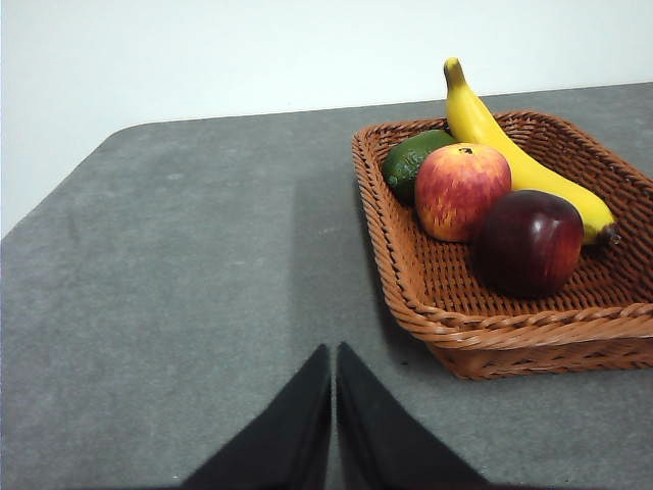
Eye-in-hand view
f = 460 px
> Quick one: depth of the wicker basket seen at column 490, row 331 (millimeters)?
208 mm
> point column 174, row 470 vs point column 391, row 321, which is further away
point column 391, row 321
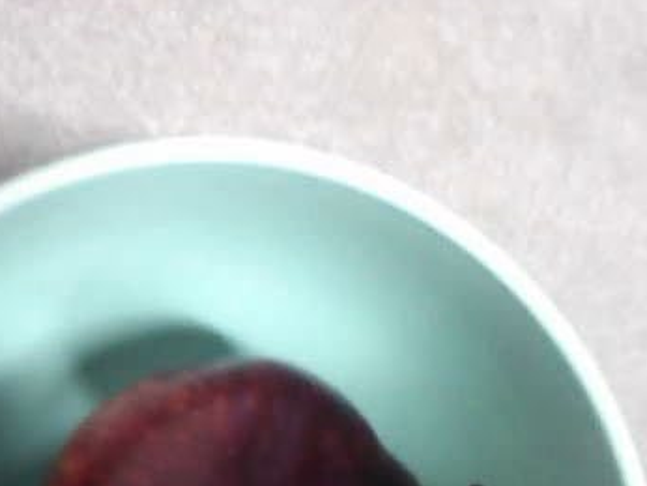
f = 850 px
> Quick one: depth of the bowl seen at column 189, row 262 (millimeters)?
151 mm
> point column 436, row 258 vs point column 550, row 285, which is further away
point column 550, row 285
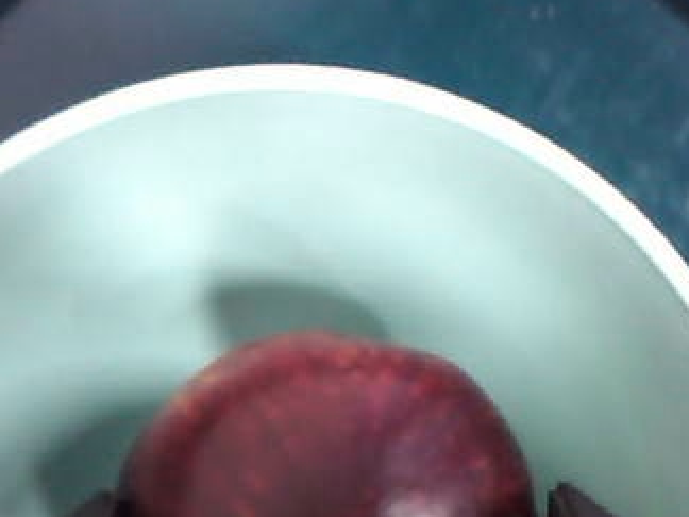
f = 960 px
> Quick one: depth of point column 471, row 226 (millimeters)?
143 mm
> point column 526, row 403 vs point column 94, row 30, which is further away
point column 94, row 30
